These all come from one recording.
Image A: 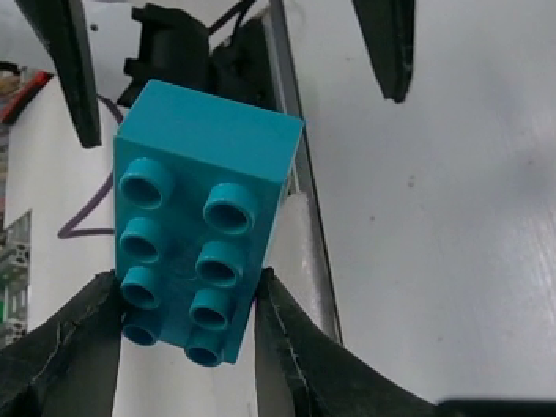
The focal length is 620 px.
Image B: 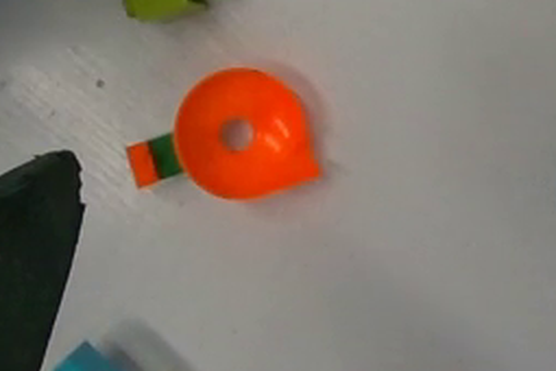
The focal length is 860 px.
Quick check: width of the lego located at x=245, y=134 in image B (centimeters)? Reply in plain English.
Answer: The span of the lego located at x=245, y=134 in image B from edge to edge is 5.0 cm.
